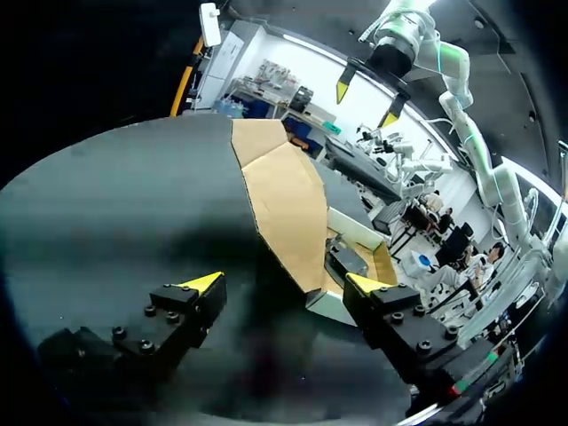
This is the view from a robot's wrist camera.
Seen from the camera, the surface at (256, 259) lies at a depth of 21.8 centimeters.
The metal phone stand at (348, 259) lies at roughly 27.0 centimeters from the camera.
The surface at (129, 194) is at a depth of 18.5 centimeters.
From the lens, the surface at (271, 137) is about 20.8 centimeters away.
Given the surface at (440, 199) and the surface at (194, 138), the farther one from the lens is the surface at (440, 199).
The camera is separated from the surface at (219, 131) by 52.1 centimeters.
